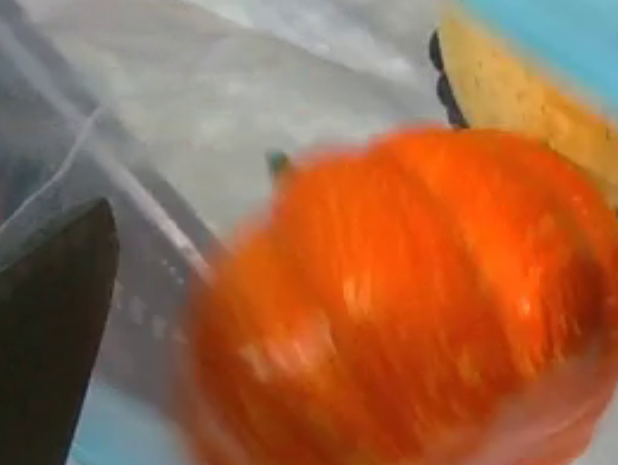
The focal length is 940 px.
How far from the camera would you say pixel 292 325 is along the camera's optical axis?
13.6 centimetres

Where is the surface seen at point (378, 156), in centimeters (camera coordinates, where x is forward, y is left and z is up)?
(15.0, -1.1, 1.2)

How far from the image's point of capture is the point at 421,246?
0.447 ft

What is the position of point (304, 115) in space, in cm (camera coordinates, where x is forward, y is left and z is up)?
(36.3, 0.2, 4.5)

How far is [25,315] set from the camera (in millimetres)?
123

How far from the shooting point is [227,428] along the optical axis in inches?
5.49

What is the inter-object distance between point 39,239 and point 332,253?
1.58 inches

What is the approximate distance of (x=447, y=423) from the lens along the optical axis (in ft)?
0.433

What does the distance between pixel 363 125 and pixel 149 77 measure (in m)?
0.102

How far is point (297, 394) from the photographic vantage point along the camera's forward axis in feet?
0.437

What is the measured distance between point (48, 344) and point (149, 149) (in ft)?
0.899

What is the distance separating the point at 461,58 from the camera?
0.191 meters

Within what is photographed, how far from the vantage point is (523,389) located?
134 mm

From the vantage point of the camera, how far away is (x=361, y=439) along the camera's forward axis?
132 millimetres

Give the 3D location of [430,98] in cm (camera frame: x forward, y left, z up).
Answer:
(33.6, -4.4, 4.8)
